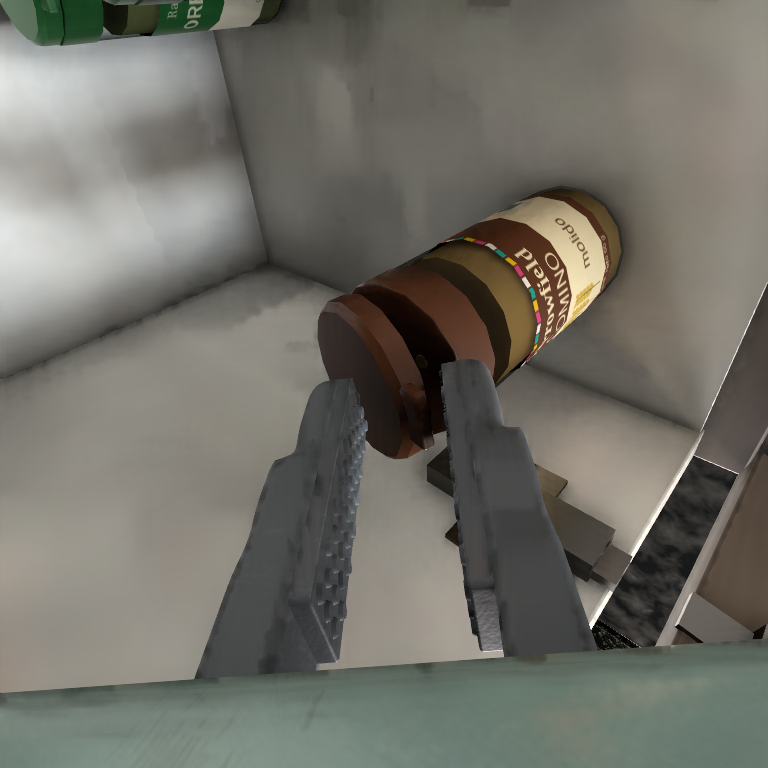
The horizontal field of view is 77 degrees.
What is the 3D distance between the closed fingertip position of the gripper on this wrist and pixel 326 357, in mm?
23

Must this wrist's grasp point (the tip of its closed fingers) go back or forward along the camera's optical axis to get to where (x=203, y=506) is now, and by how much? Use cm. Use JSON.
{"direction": "forward", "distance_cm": 4.5}

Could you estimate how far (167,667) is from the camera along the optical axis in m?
0.135

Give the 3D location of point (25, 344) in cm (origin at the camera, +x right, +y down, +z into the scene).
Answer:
(-19.5, -2.2, 26.2)

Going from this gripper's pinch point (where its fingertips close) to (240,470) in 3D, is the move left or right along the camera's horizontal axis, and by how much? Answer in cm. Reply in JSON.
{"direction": "left", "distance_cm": 6.3}

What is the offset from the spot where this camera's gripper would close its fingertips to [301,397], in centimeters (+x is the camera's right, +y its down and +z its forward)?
(-4.4, 1.3, 9.2)

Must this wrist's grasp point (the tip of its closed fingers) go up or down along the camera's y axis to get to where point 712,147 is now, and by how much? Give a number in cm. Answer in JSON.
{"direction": "up", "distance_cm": 6.4}

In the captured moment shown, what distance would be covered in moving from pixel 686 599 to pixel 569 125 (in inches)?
6.20

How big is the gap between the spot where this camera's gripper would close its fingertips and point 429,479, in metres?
0.062

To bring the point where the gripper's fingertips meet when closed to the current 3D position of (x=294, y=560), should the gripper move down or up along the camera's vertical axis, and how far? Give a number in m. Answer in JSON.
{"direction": "down", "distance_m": 0.032}

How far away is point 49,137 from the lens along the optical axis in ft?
0.775

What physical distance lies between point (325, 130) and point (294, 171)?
0.134ft

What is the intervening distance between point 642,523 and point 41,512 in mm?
218

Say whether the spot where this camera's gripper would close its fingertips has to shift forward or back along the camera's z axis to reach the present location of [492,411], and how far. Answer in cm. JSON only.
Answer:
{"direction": "back", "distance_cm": 4.1}

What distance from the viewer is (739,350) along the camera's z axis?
0.554 feet

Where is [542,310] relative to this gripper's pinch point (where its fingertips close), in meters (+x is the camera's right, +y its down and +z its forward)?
(0.041, -0.015, 0.006)

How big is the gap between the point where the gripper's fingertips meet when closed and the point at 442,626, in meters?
0.077

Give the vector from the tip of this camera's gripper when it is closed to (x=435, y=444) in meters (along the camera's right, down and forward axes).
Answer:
(0.016, 0.031, 0.061)

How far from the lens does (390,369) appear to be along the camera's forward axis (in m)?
0.109

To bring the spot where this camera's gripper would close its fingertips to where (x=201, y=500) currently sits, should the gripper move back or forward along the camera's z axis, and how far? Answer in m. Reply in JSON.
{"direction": "forward", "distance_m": 0.048}
